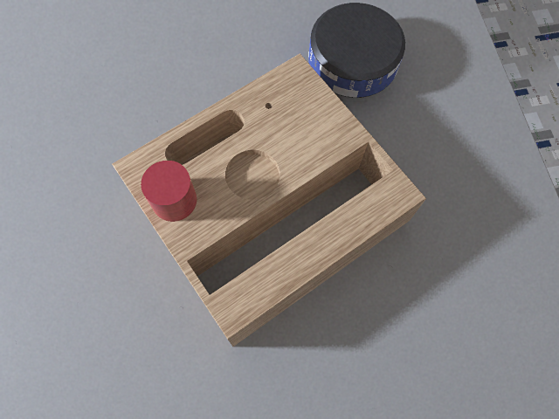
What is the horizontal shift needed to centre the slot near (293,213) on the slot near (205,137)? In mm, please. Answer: 94
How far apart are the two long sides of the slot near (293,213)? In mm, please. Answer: 30
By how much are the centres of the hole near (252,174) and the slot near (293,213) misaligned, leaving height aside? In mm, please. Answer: 45
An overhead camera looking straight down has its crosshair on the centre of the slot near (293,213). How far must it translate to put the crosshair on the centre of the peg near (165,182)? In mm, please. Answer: 89
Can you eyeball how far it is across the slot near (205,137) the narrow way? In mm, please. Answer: 21
